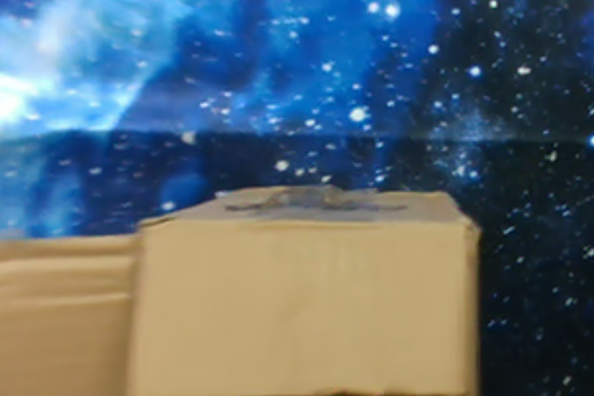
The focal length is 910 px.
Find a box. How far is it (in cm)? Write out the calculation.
Location: (308, 281)
Opposite edges: (138, 294), (475, 294)
Size in pixels = 475 - 138 = 337 px
Actual size: about 10.2 cm
Depth = focal length * actual size / size in pixels = 910 * 10.2 / 337 = 27.5 cm
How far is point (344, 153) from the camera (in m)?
0.420
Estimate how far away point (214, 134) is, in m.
0.419
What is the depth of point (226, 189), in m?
0.423
